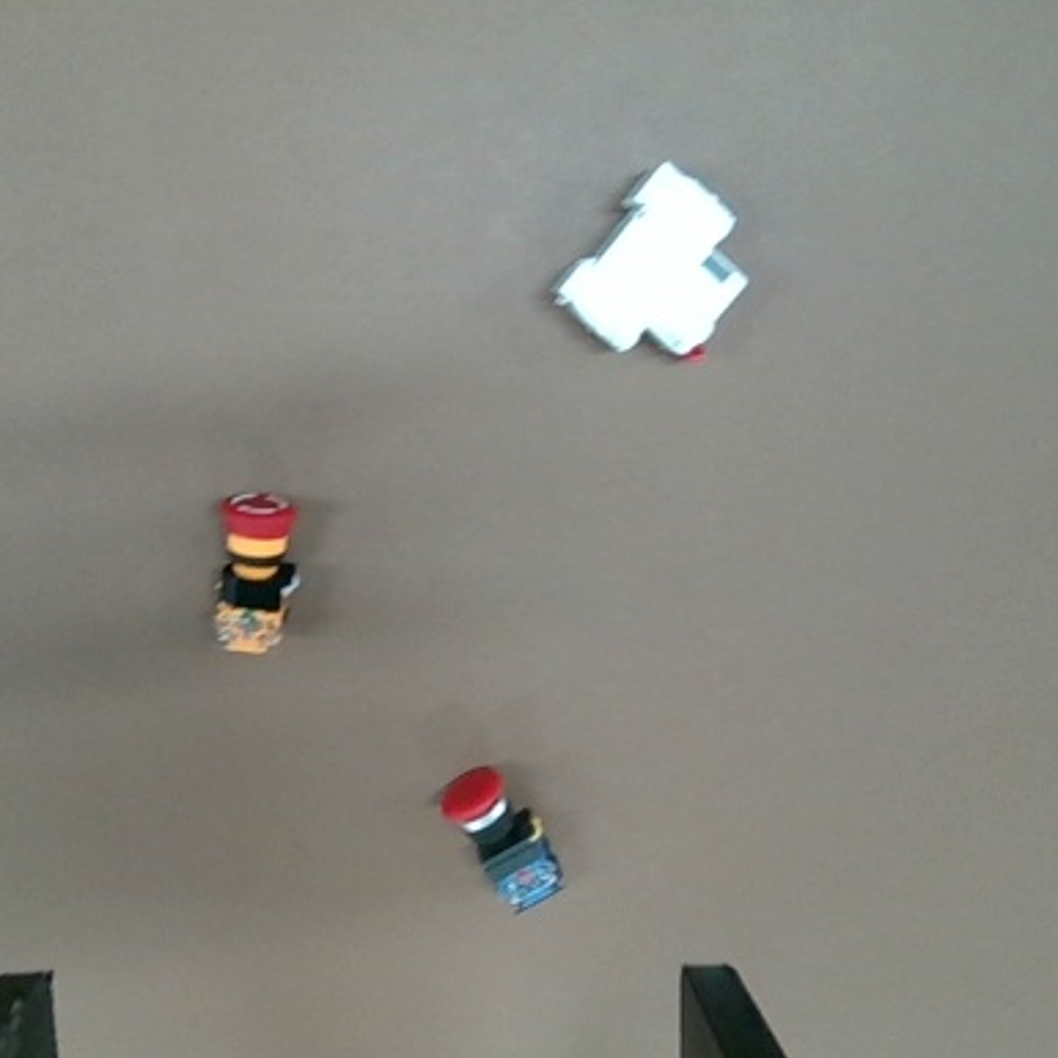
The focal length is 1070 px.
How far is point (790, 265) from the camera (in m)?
0.522
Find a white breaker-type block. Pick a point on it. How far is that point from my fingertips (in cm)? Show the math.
Where the fingertips would meet: at (367, 987), depth ≈ 16.4 cm
White breaker-type block: at (660, 281), depth ≈ 49.1 cm
Forward = object depth - fingertip depth = 49.1 - 16.4 = 32.7 cm
Right of the fingertips ≈ 11.4 cm
Down from the fingertips ≈ -20.7 cm
Distance = sqrt(forward^2 + right^2 + down^2) = sqrt(32.7^2 + 11.4^2 + (-20.7)^2) = 40.3 cm
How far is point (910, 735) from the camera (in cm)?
59.8
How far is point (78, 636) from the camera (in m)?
0.572
